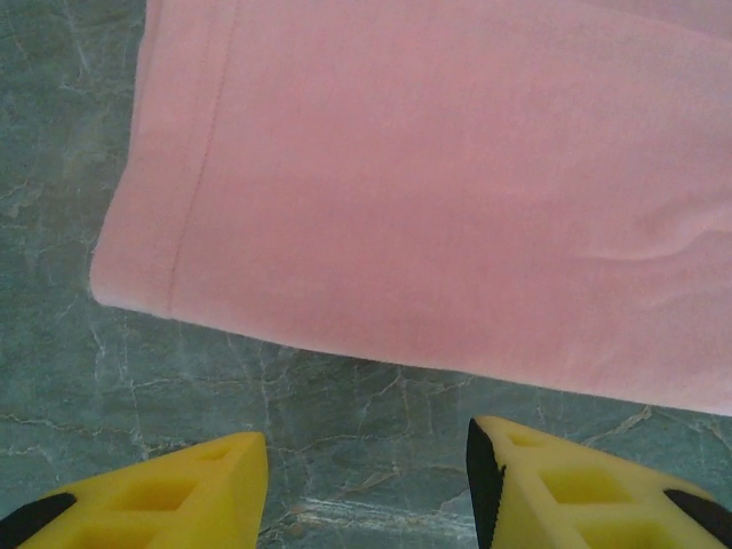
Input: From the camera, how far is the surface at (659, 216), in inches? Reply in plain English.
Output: From the viewpoint of this photo, the surface at (659, 216) is 5.9 inches away.
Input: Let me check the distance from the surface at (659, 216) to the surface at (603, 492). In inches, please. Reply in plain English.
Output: The straight-line distance between the surface at (659, 216) and the surface at (603, 492) is 4.5 inches.
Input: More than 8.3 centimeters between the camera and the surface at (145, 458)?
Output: yes
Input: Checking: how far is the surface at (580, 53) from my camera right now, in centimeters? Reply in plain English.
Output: The surface at (580, 53) is at a depth of 14.9 centimeters.
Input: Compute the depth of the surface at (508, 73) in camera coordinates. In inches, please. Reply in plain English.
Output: The camera sees the surface at (508, 73) at a depth of 5.9 inches.
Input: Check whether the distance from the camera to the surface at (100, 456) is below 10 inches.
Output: yes
